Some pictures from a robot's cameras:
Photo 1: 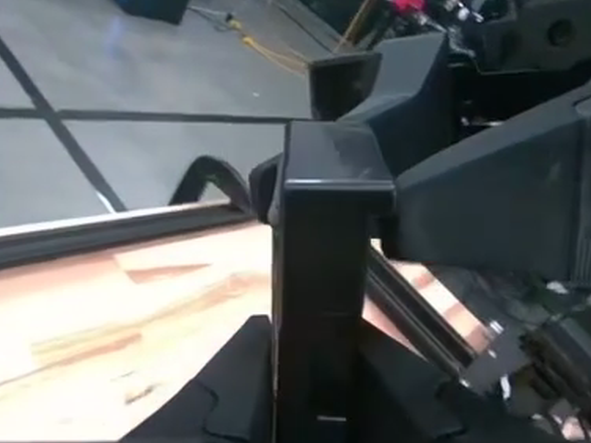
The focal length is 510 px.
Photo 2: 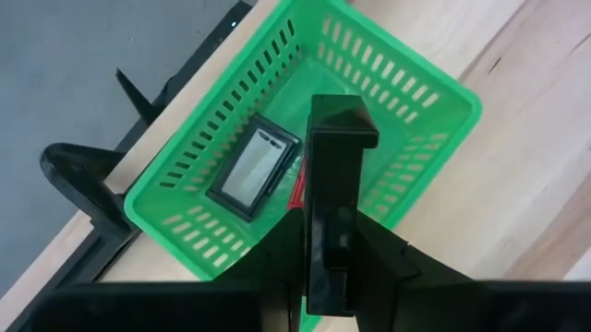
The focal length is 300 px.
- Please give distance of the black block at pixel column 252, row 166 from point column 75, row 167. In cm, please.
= 10.8
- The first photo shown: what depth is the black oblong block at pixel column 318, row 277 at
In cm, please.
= 7.7
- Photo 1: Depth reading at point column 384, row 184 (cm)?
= 7.5
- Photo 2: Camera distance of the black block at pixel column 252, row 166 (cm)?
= 19.2
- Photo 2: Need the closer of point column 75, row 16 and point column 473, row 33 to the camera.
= point column 473, row 33
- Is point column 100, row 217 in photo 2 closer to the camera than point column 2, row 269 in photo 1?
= yep
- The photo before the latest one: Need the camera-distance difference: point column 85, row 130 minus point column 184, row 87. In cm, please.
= -85.2
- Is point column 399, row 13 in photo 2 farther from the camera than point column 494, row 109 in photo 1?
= yep
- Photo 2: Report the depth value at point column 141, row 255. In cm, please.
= 20.9
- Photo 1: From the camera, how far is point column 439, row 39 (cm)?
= 13.9
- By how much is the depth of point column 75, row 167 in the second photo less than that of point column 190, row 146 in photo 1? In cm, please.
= 226.0
